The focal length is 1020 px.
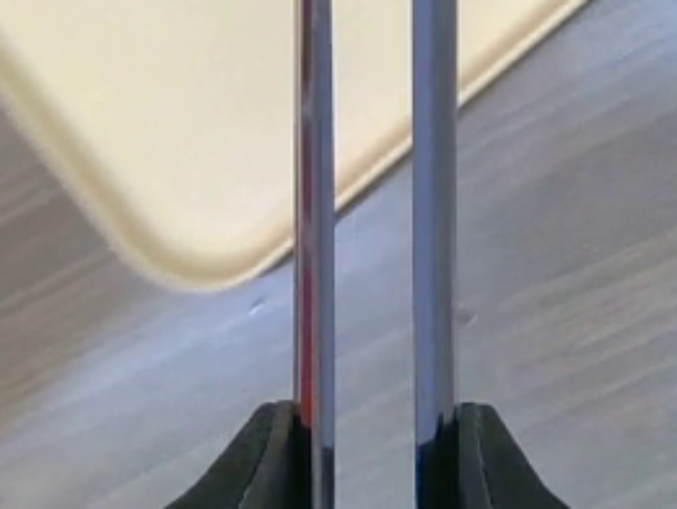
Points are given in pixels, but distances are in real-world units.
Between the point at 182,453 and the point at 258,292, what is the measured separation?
6.3cm

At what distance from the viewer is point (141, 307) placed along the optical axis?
34.5 cm

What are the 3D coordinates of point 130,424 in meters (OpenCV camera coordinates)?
(-0.070, 0.058, 0.353)

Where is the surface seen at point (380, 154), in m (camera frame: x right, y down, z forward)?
(0.013, -0.030, 0.309)

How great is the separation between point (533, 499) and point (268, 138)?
0.762 ft

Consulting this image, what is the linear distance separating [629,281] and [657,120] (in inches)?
1.87

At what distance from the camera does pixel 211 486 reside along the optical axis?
0.110 metres

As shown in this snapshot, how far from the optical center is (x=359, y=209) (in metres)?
0.318

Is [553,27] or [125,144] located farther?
[125,144]

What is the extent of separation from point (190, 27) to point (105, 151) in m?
0.050

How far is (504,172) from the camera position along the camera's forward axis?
302 mm

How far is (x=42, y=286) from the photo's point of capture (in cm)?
35.5

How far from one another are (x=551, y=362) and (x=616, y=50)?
3.71 inches

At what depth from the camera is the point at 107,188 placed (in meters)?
0.338

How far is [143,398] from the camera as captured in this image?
0.350 m

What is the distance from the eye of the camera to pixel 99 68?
335 millimetres

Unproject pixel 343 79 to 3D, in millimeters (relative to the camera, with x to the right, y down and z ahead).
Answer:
(2, -53, 312)

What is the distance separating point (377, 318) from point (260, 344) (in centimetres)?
4.1

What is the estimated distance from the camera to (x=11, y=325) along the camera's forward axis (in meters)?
0.361
